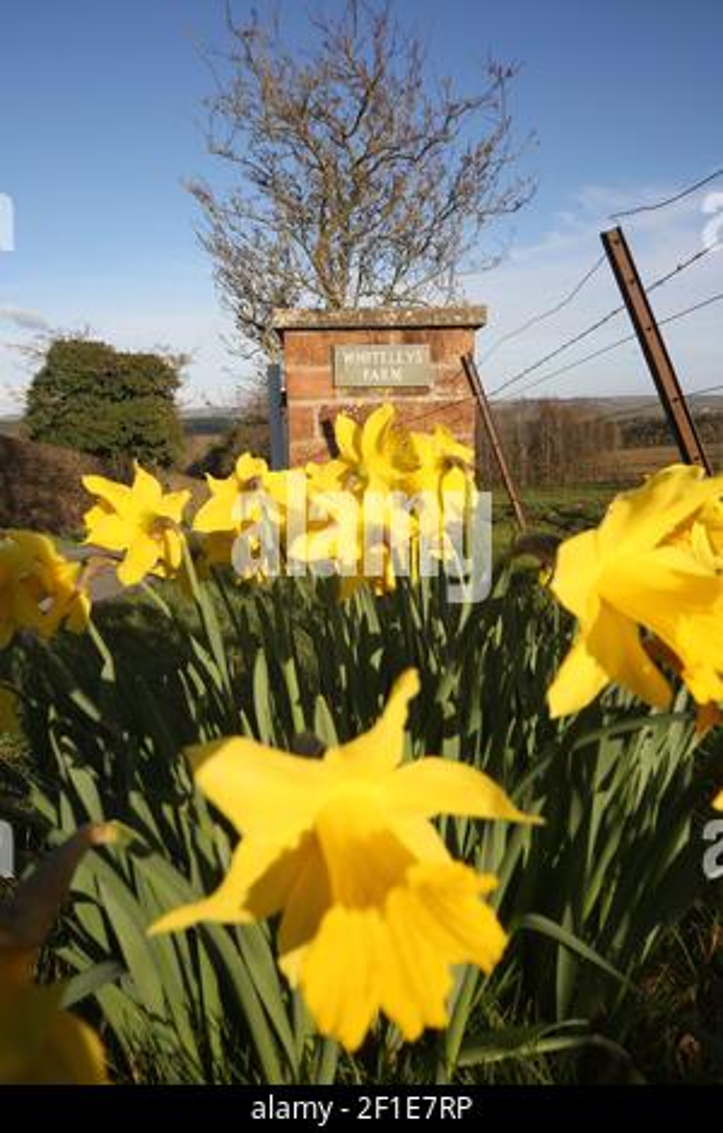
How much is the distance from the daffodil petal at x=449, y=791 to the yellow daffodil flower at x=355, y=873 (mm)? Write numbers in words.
thirty-one millimetres

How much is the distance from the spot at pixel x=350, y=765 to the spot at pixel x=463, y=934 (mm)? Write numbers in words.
fifty millimetres

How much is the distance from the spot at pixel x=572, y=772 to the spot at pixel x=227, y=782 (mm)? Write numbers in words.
one hundred seventy millimetres

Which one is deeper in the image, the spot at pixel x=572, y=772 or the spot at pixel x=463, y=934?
the spot at pixel x=572, y=772

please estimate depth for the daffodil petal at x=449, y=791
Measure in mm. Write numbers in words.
two hundred eighty-six millimetres

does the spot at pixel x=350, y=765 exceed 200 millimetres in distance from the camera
yes

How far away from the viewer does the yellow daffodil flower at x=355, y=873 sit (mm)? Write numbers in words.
two hundred eighty-three millimetres

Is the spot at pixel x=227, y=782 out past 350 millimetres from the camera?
no

